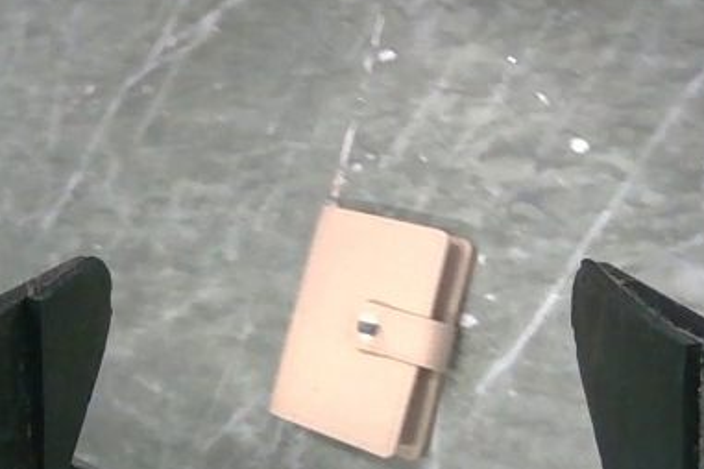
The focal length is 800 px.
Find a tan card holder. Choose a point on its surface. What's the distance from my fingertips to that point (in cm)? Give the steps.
Where the fingertips would meet: at (338, 283), depth: about 14.9 cm
Tan card holder: at (374, 325), depth: about 37.0 cm
Forward = object depth - fingertip depth = 37.0 - 14.9 = 22.1 cm
Right of the fingertips: about 0.8 cm
Down from the fingertips: about 4.7 cm
Total distance = sqrt(forward^2 + right^2 + down^2) = sqrt(22.1^2 + 0.8^2 + 4.7^2) = 22.6 cm
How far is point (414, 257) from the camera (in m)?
0.37
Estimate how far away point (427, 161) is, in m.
0.40
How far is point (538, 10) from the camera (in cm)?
38.7
